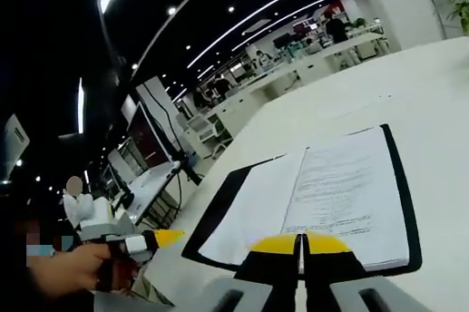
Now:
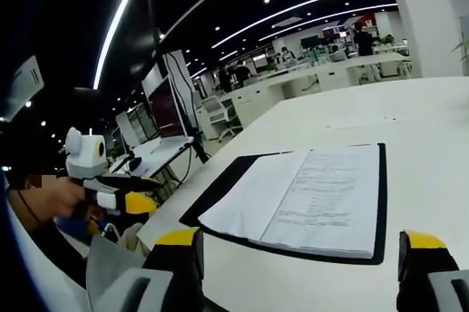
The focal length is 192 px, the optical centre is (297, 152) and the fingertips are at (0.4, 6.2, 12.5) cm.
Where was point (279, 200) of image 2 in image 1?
[284, 214]
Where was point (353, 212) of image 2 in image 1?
[373, 213]
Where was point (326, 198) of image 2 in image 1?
[337, 201]
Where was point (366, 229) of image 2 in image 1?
[394, 230]
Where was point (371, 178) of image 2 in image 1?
[383, 166]
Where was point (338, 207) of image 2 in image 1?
[354, 209]
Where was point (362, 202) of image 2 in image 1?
[381, 198]
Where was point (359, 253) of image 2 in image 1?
[392, 262]
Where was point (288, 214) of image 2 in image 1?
[297, 230]
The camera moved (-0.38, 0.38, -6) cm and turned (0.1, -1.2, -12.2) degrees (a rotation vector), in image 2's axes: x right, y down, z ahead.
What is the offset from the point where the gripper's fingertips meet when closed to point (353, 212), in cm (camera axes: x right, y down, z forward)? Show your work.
In image 1: (373, 213)
Lens distortion: too large to triangulate
Depth ~ 28.9 cm
Right of the camera ~ 9.0 cm
Down from the camera ~ 9.8 cm
From the fingertips = (right, down, depth) - fingertips = (9.0, 9.8, 28.9) - (0.4, 6.2, 12.5) = (8.6, 3.6, 16.4) cm
Is that point where the fingertips would close? no
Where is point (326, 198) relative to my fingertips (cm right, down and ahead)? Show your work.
In image 1: (337, 201)
Lens distortion: too large to triangulate
Depth ~ 34.3 cm
Right of the camera ~ 5.2 cm
Down from the camera ~ 8.5 cm
From the fingertips = (right, down, depth) - fingertips = (5.2, 8.5, 34.3) - (0.4, 6.2, 12.5) = (4.8, 2.3, 21.8) cm
Is that point where the fingertips would close? no
